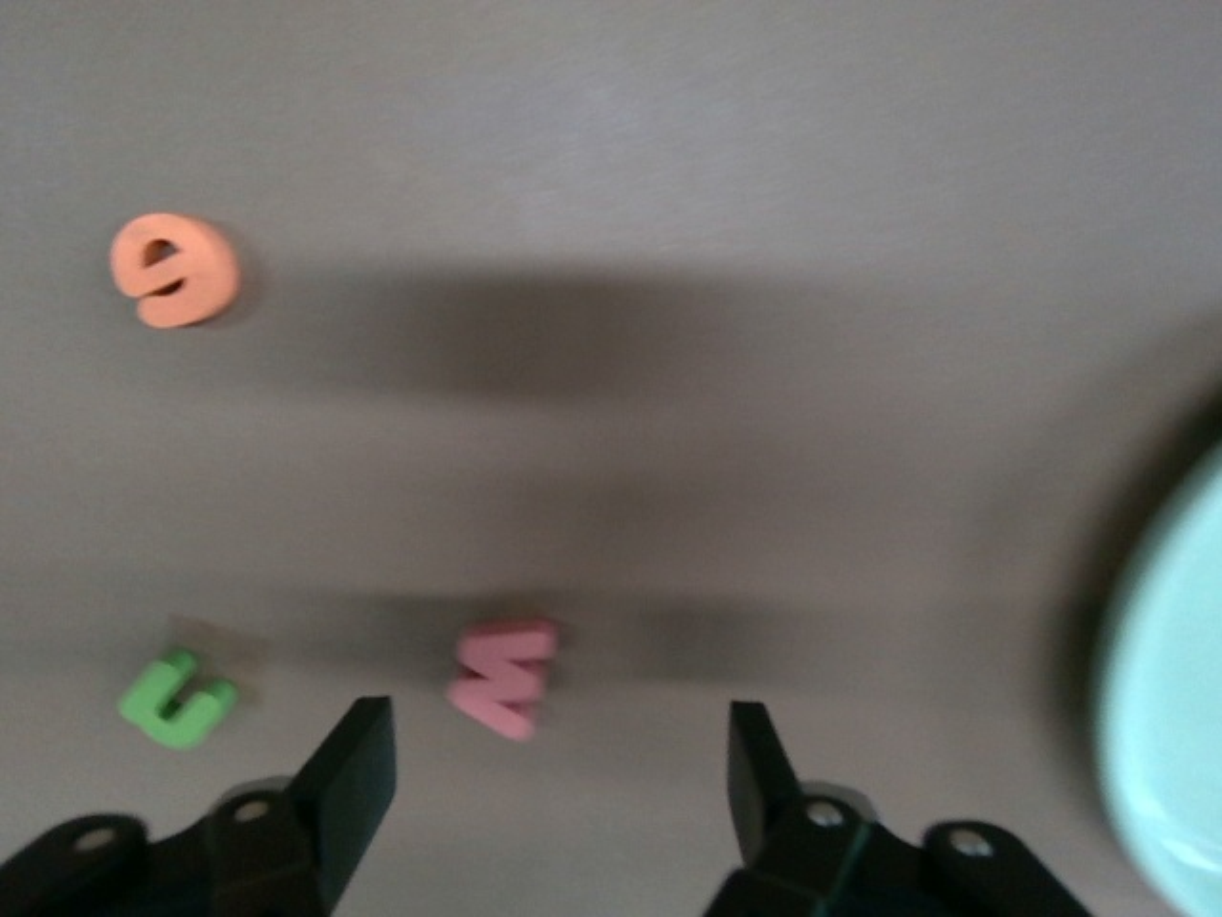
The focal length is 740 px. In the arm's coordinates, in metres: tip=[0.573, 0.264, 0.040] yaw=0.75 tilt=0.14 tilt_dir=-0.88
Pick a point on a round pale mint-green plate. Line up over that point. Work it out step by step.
Round pale mint-green plate: pixel (1156, 797)
Where the gripper would land: (577, 629)
Gap right in the picture ≈ 0.163 m
Gap up in the picture ≈ -0.047 m
Picture right, in the arm's axes = (cos(yaw), sin(yaw)) = (cos(0.75), sin(0.75)) = (0.732, 0.682)
Picture up, in the arm's axes = (-sin(yaw), cos(yaw)) = (-0.682, 0.732)
Move = gap right × picture right + gap up × picture up = 0.163 × (0.732, 0.682) + (-0.047) × (-0.682, 0.732) = (0.151, 0.077) m
Target = tip + move = (0.573, 0.264) + (0.151, 0.077) = (0.724, 0.341) m
Length of the move = √(0.151² + 0.077²) = 0.169 m
Lined up to begin with (within 0.02 m)? 0.169 ≥ 0.02, so no
